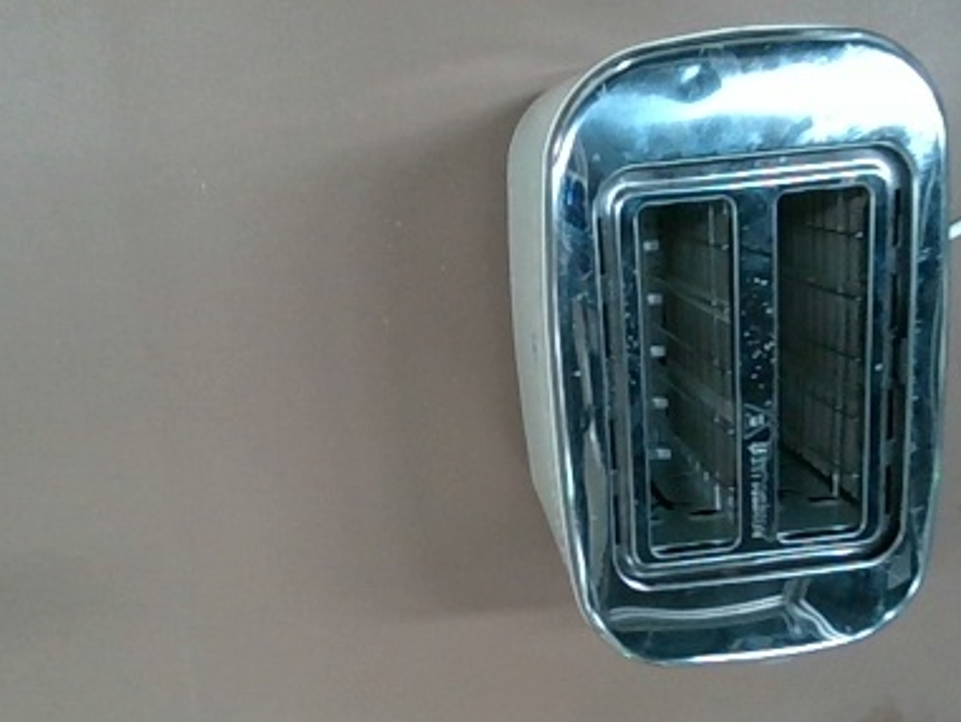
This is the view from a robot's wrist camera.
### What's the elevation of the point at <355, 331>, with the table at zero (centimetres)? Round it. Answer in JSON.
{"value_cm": 0}

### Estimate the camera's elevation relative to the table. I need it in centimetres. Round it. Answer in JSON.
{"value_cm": 54}

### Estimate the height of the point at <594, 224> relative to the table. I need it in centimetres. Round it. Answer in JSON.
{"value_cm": 18}

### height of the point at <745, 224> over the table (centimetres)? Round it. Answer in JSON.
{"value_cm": 17}

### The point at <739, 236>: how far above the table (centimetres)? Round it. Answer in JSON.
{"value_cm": 17}

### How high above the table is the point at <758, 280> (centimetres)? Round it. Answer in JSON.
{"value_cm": 17}

